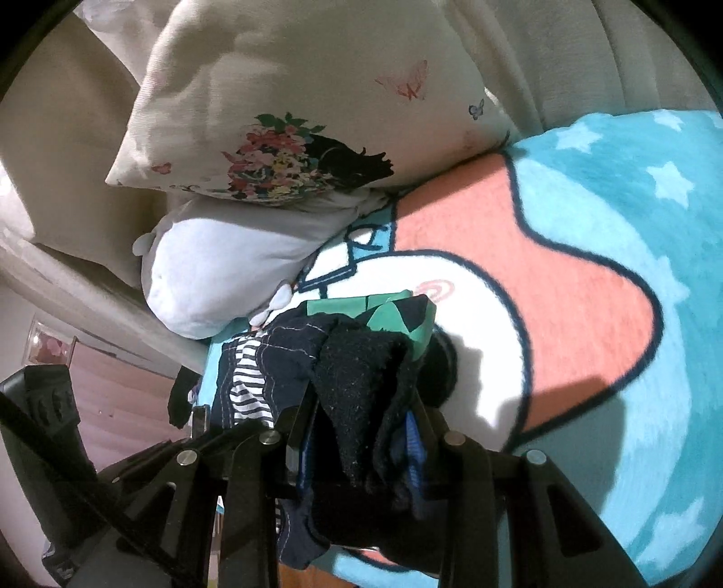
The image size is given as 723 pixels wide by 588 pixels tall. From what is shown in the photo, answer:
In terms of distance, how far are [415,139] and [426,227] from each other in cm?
8.6

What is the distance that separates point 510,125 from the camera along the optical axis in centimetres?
21.2

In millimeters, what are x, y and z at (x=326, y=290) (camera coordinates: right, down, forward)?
(-37, -25, 322)

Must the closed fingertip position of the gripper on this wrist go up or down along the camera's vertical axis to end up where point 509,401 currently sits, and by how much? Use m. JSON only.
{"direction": "down", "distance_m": 0.022}

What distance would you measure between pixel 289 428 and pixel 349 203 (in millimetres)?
283

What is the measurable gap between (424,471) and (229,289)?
343 mm

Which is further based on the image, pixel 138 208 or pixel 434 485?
pixel 138 208

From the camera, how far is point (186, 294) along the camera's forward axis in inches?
13.65

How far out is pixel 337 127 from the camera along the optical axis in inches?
7.16

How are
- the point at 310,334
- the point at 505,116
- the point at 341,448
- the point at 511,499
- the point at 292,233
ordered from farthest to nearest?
the point at 292,233 → the point at 505,116 → the point at 310,334 → the point at 341,448 → the point at 511,499

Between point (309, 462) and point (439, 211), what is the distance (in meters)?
0.246

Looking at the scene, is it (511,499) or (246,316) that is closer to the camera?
(511,499)

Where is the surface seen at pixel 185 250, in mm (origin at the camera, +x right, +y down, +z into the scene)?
(-230, -82, 313)

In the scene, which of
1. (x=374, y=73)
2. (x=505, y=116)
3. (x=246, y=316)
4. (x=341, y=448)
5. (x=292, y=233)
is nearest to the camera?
(x=341, y=448)

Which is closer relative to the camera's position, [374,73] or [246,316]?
[374,73]

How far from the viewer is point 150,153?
0.581 feet

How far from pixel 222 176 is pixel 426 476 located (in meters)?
0.284

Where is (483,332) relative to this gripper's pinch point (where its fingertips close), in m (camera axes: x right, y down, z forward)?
(0.089, -0.022, 0.056)

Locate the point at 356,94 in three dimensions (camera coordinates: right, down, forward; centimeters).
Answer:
(-0.1, -15.6, 15.5)

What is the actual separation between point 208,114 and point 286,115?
6.4cm

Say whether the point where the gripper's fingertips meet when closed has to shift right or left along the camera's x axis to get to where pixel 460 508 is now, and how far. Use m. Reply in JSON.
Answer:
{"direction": "right", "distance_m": 0.022}

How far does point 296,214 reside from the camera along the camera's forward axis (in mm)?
319

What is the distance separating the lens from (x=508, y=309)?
0.586ft

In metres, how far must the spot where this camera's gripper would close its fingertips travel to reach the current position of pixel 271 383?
0.050

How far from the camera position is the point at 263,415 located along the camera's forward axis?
0.147m

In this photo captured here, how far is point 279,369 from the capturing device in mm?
137

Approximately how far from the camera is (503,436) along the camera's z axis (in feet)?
0.481
